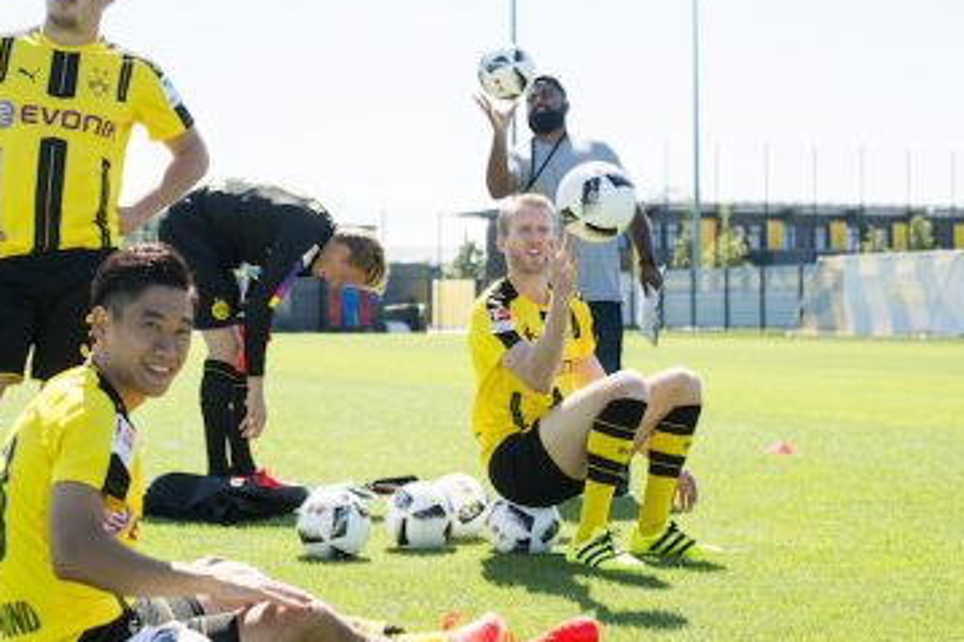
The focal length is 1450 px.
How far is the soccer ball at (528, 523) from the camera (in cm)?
691.0
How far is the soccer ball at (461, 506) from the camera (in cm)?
744.5
